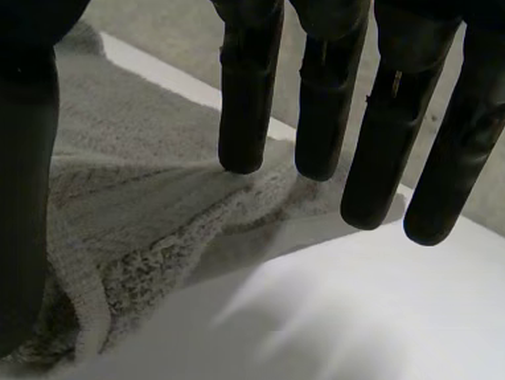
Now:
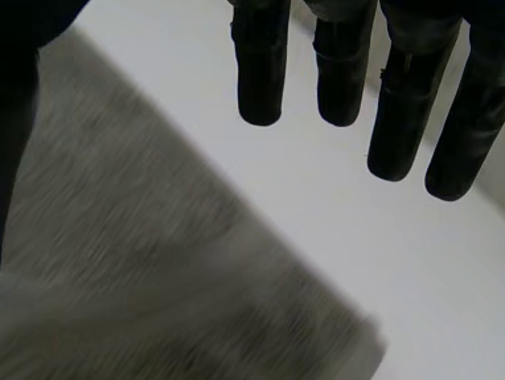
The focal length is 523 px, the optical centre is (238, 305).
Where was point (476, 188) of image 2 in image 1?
[491, 230]
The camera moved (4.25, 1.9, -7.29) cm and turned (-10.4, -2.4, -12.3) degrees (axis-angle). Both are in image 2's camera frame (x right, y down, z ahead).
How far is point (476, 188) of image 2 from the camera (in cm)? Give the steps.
In image 1: (491, 230)
Lens distortion: small
With the camera's turn undone = (491, 230) rotated by (10.4, 2.4, 12.3) degrees = (549, 190)
Disparity in x = 549 - 476 = 73 px
Pixels from centre = 549 - 238 = 311 px
Depth = (focal length × move right - pixels from centre × move ahead) / disparity = (523 × 4.25 - 311 × (-7.29)) / 73 = (2222.75 - (-2267.19)) / 73 = 4489.94 / 73 = 61.5 cm
